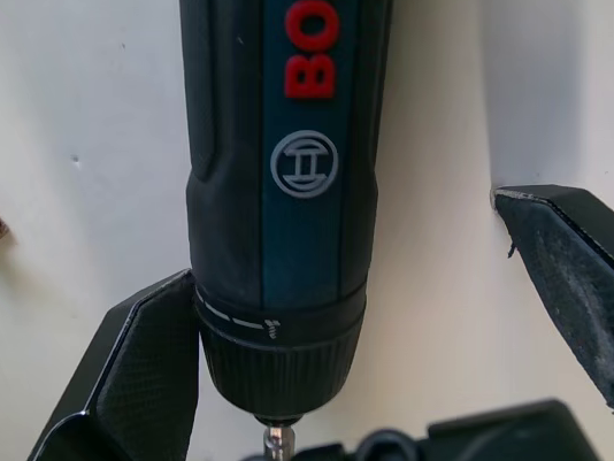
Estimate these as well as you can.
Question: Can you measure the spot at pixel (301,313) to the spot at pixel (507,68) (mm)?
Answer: About 65 mm.

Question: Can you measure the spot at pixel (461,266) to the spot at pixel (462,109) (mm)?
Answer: About 37 mm.

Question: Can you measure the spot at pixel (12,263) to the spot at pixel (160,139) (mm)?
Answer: About 68 mm.

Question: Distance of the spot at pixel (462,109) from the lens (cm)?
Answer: 9.6 cm from the camera.

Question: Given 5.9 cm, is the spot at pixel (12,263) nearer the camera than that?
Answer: no

